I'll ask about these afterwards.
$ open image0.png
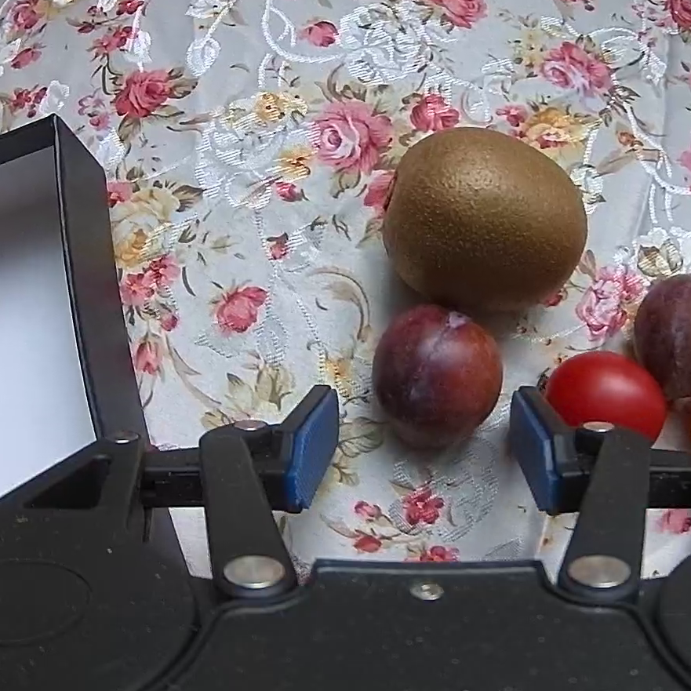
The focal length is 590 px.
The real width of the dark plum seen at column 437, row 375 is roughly 3.3 centimetres.
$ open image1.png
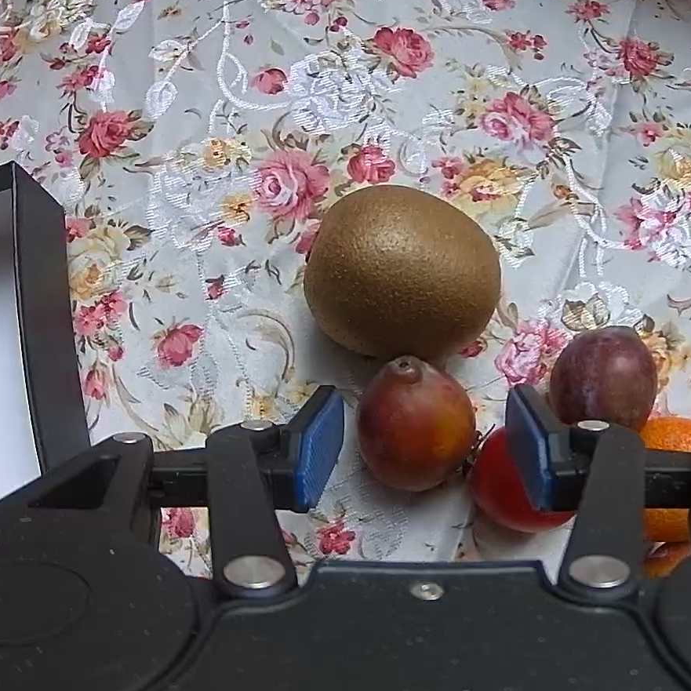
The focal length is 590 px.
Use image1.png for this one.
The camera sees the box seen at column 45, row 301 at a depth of 14.6 centimetres.
